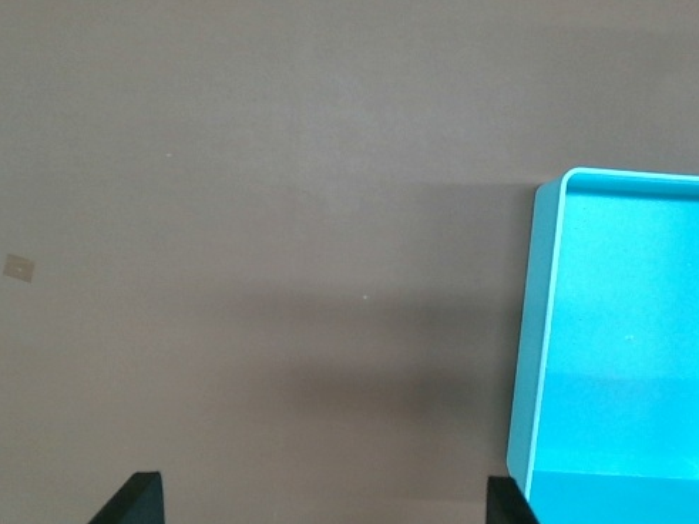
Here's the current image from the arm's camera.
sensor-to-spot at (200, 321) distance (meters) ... 0.564
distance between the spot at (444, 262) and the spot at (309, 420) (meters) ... 0.216
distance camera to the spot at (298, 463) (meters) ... 0.576
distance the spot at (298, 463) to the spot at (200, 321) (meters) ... 0.182
